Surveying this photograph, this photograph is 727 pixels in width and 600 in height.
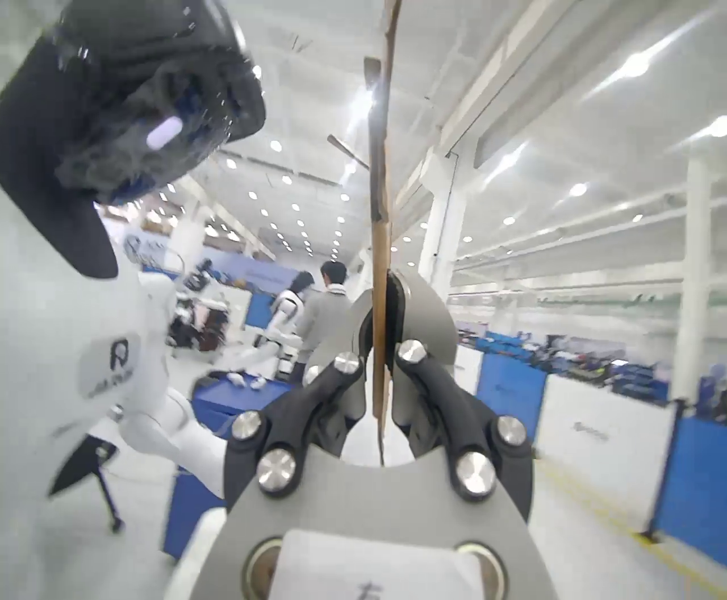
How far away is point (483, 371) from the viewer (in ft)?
16.268

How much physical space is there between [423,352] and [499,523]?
0.044m

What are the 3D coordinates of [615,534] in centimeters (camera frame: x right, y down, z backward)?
(210.0, 215.3, -214.9)

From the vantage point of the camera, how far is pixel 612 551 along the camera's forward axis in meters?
1.919

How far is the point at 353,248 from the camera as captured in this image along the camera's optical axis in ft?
23.091

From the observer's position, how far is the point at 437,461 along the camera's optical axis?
0.062 metres

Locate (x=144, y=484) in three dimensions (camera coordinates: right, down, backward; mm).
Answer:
(-1567, 1342, -1695)

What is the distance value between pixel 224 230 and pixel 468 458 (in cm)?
725.8

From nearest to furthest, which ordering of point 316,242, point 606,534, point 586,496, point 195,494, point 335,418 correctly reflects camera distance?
point 335,418 < point 195,494 < point 606,534 < point 586,496 < point 316,242

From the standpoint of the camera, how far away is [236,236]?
21.042ft

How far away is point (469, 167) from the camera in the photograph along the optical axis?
185.23 inches

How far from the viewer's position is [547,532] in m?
2.083

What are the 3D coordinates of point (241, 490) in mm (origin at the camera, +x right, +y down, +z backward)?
(-31, 47, -60)

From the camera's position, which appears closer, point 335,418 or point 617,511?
point 335,418

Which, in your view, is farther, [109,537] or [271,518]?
[109,537]

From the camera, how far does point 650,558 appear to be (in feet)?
6.083

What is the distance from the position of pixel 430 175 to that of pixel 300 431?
5.146 metres

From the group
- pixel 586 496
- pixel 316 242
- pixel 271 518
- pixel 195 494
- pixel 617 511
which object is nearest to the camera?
pixel 271 518

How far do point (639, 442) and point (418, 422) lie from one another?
377.7cm

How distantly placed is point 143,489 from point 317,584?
2.578 metres

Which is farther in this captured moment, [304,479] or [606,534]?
[606,534]

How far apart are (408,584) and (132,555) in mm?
2190

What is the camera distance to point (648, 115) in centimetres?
277.8
